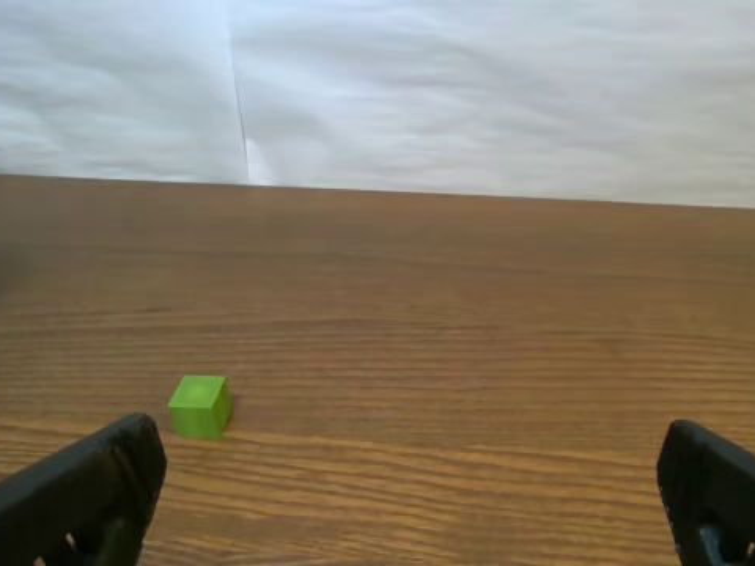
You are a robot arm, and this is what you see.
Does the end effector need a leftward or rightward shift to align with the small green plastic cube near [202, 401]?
I'm going with left.
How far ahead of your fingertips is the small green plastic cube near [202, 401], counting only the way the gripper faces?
15.7 centimetres along the approach axis.
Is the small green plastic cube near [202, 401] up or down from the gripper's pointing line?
Go down.
